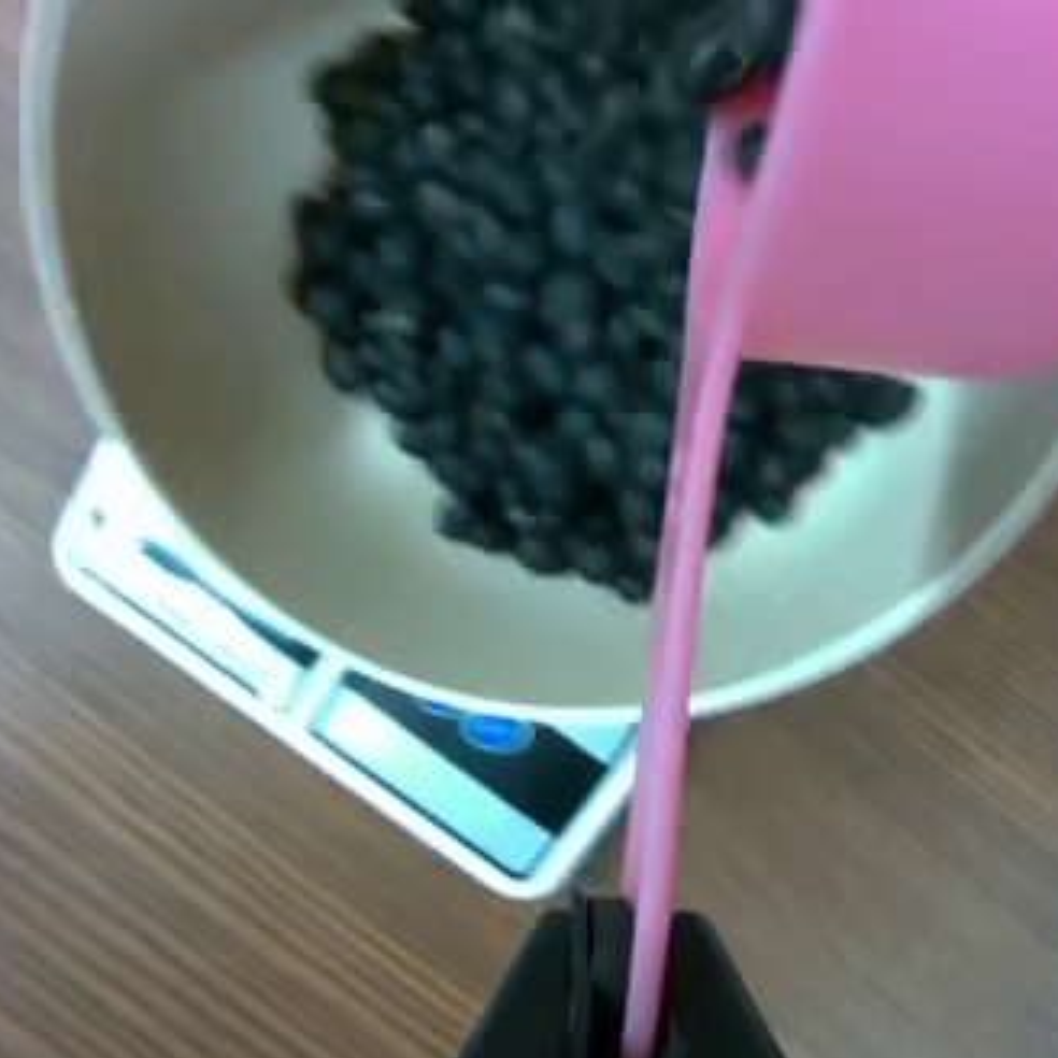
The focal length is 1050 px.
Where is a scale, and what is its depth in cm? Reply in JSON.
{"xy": [504, 788], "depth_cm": 25.4}
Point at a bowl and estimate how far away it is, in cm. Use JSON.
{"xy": [175, 146], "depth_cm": 18.1}
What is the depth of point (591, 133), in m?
0.19
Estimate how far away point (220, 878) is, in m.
0.29
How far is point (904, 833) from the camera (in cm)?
26.4
